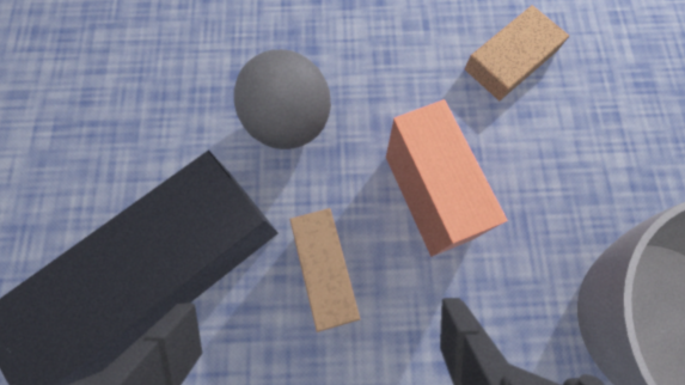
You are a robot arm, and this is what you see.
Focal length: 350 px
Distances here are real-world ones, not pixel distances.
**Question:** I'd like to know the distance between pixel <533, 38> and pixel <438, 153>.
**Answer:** 13.2 cm

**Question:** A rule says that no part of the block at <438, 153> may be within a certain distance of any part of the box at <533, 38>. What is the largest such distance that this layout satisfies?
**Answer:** 5.9 cm

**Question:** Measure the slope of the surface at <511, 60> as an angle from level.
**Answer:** 0 deg

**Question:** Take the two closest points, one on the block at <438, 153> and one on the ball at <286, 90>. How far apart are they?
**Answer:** 3.9 cm

